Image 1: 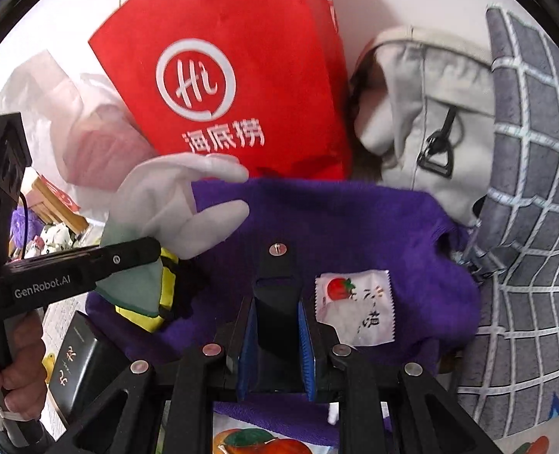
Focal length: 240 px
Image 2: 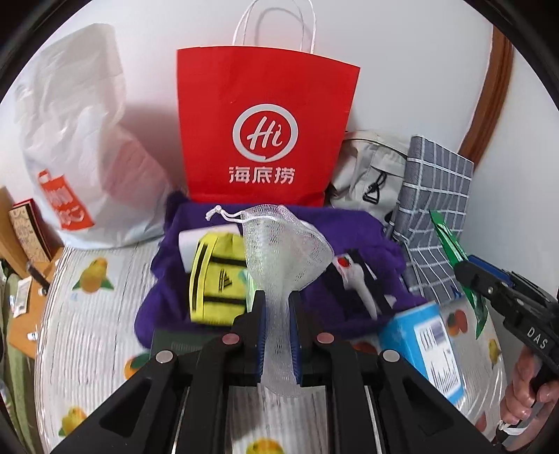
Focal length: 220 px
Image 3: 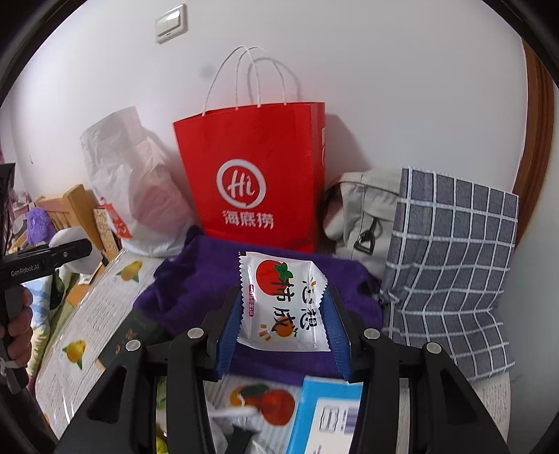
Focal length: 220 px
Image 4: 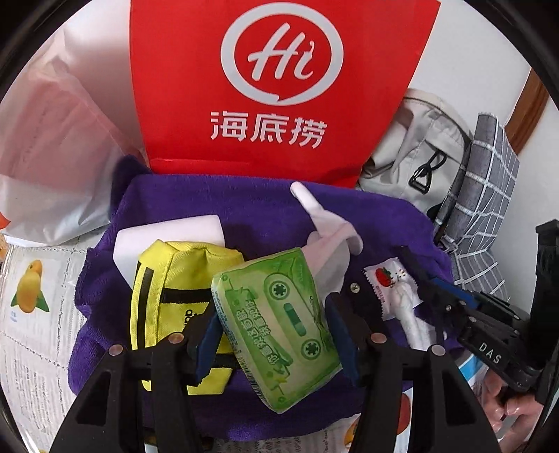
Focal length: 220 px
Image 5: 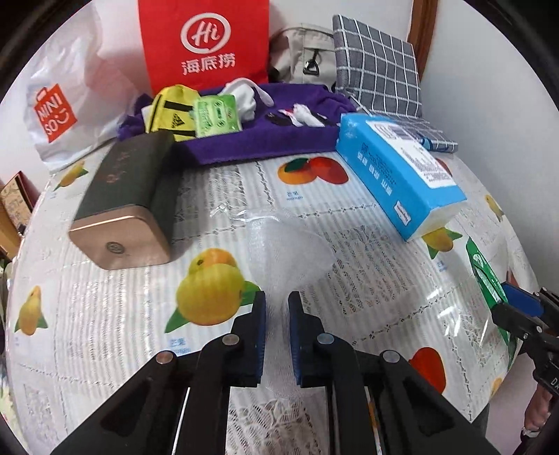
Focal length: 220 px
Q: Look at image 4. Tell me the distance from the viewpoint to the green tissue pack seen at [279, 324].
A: About 9.6 centimeters
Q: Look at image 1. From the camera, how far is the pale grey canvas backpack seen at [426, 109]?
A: About 15.1 centimeters
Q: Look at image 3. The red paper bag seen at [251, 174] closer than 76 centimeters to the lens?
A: Yes
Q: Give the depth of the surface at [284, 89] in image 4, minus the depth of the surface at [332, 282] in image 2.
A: -17.5 centimeters
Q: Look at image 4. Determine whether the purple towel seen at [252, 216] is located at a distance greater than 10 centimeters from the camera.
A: Yes
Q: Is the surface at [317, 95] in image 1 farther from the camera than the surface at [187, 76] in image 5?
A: No
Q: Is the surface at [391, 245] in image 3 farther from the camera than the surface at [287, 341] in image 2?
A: Yes
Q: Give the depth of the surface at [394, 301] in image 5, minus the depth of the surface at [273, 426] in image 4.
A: 4.4 centimeters
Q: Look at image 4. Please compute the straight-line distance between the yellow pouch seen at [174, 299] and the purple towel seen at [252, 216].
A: About 11.9 centimeters
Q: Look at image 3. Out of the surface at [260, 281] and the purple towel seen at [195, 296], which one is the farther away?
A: The purple towel seen at [195, 296]
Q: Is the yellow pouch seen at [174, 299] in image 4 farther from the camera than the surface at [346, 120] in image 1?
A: No
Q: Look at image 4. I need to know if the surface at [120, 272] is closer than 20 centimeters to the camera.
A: Yes
